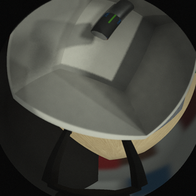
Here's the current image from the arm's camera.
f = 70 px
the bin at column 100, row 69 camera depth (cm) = 8
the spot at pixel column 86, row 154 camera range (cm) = 59
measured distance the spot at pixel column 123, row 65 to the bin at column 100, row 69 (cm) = 3
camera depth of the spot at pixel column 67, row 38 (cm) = 5
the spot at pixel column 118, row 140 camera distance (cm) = 22
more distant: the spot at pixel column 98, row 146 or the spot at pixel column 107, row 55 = spot at pixel column 98, row 146
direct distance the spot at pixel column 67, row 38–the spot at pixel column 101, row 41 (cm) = 4
